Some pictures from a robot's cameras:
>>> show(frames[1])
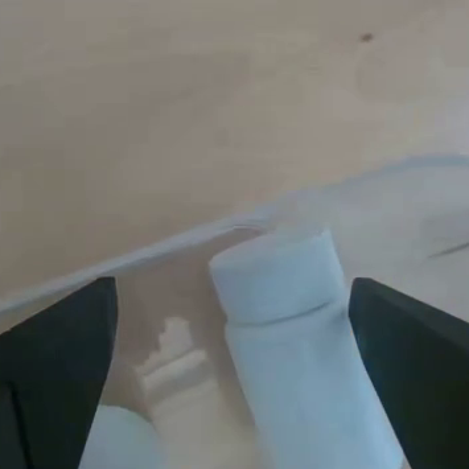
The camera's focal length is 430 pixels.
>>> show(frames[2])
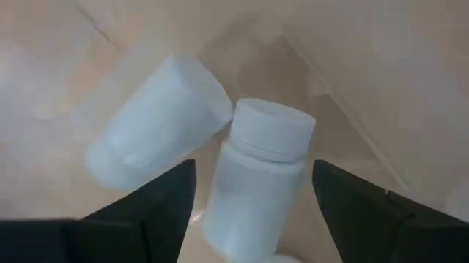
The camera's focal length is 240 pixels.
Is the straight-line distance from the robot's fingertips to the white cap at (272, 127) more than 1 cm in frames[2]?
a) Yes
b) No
a) Yes
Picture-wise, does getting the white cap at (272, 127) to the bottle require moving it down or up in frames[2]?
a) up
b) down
b) down
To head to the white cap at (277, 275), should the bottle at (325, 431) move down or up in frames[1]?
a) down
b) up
b) up
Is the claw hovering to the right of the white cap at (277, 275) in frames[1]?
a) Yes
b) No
b) No
